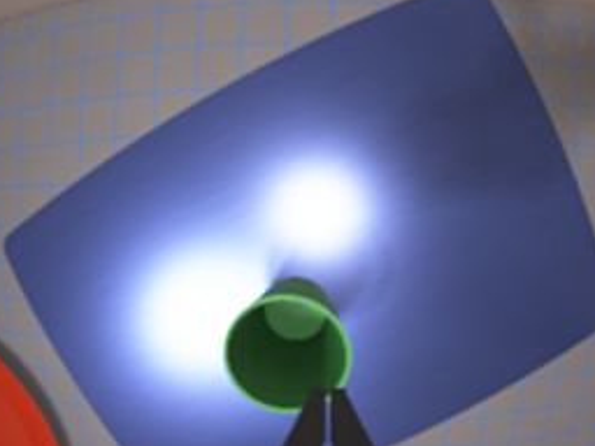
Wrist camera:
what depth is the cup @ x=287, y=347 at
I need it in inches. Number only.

12

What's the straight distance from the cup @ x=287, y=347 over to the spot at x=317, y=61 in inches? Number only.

8

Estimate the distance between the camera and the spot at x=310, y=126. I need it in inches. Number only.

12

